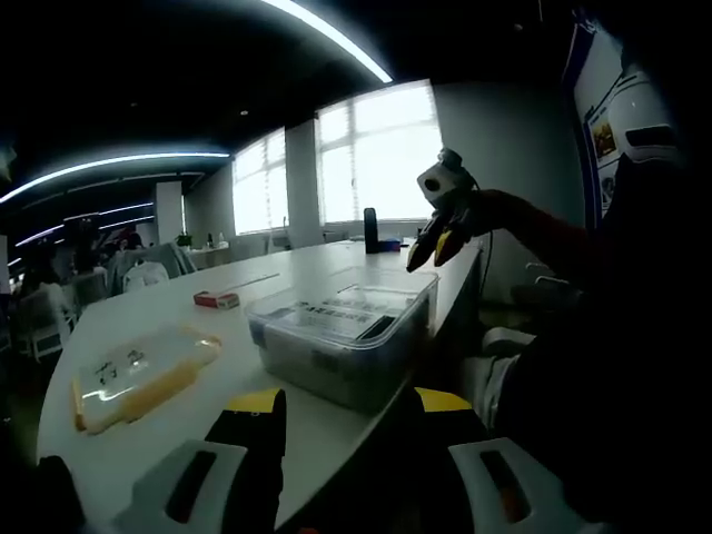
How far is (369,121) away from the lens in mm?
2435

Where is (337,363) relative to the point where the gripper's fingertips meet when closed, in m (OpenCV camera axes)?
(-0.009, 0.011, 0.047)

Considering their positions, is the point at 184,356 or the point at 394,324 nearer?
the point at 394,324

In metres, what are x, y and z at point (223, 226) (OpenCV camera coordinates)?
(-2.790, -1.189, 4.403)

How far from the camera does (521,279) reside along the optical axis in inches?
78.36

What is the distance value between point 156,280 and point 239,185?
381.5 centimetres

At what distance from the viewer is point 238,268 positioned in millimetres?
960

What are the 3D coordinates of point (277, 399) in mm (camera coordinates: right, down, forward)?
(-35, 54, 95)

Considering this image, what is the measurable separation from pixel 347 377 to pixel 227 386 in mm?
137

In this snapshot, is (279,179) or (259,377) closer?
(259,377)

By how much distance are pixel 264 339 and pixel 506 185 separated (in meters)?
2.512

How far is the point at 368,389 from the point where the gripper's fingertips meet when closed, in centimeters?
5.9

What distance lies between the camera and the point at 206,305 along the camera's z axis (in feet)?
1.549

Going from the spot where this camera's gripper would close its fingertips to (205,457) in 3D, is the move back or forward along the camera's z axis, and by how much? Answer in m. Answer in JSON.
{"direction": "back", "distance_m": 0.079}

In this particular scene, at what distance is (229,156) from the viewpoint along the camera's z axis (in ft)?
12.479

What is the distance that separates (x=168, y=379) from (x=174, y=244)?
1.343 m

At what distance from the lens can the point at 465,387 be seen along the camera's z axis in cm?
30.9

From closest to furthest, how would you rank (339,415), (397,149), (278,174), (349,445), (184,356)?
1. (349,445)
2. (339,415)
3. (184,356)
4. (397,149)
5. (278,174)

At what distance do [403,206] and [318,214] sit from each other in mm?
1171

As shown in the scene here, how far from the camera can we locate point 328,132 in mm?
2757

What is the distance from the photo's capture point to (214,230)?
15.254 feet

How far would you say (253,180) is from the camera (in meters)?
3.713

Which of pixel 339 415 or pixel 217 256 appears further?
pixel 217 256

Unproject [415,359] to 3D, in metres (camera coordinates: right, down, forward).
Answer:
(0.070, 0.088, 0.249)

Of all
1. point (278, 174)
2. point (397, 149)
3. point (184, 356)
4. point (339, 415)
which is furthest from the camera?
point (278, 174)

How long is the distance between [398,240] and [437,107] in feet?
6.550

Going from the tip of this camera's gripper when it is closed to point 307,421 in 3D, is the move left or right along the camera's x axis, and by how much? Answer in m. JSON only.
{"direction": "left", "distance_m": 0.035}
